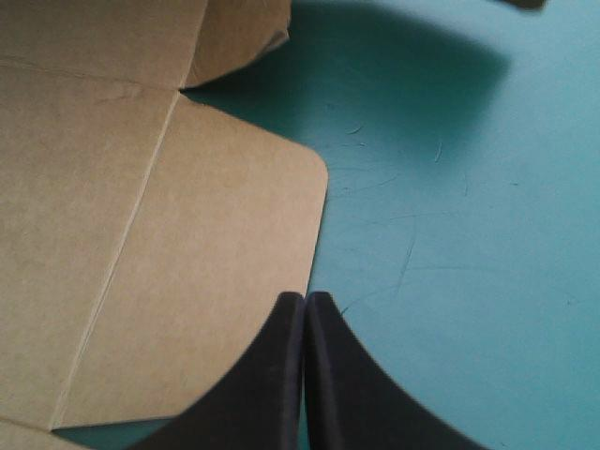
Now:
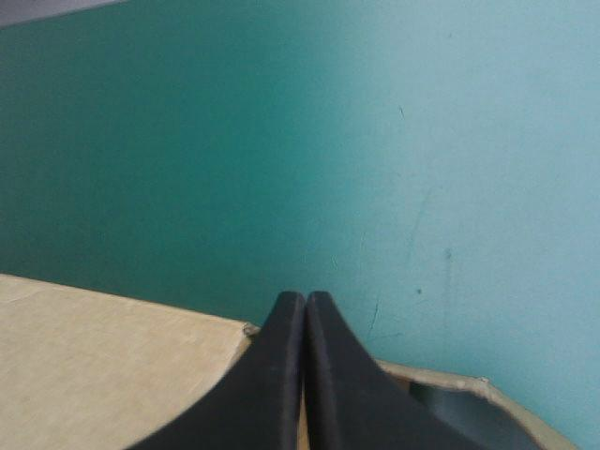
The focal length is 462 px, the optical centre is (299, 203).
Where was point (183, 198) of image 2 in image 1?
out of view
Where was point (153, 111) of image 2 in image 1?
out of view
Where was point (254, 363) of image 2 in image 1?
on the gripper
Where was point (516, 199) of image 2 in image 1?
out of view
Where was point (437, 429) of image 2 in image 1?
on the gripper
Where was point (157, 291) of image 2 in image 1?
out of view
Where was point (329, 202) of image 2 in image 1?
out of view
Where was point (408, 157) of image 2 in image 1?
out of view
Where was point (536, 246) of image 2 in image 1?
out of view
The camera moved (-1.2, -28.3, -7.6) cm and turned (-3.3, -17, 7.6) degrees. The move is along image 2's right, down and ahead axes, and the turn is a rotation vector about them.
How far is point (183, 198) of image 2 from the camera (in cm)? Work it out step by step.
Same point in image 1: out of view, so can't triangulate
Depth by eye ≈ 48.7 cm
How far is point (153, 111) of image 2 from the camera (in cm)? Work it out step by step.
Same point in image 1: out of view, so can't triangulate
Depth by eye ≈ 54.4 cm
